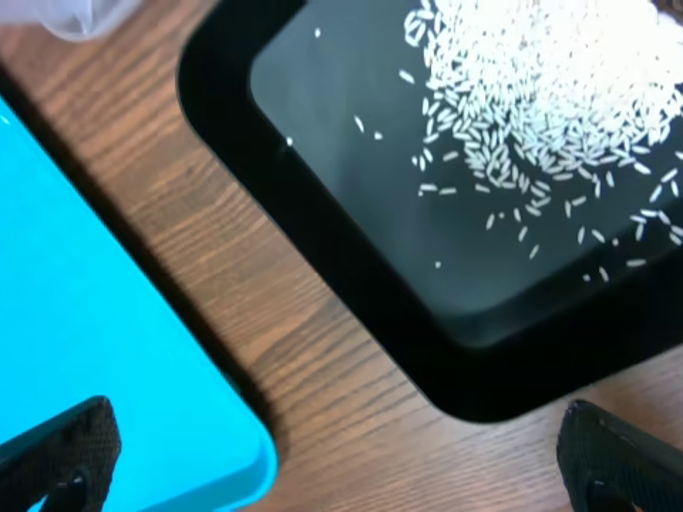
depth of the point at x=308, y=23
(Unit: m) Tell me briefly. Depth: 0.183m.
Quick one: depth of the point at x=128, y=413, in m? Answer in a sentence. Its depth is about 0.295m.
Please report the distance between the lens and the point at x=194, y=404. (Unit: m) Answer in a sentence. The point at x=194, y=404 sits about 0.279m away.
Tell me the distance from the camera to the point at x=474, y=219. (Unit: m) Answer in a sentence. The camera is 0.196m from the point at x=474, y=219.
closest to cam between the point at x=645, y=451 and the point at x=207, y=196? Tell me briefly. The point at x=645, y=451, I think.
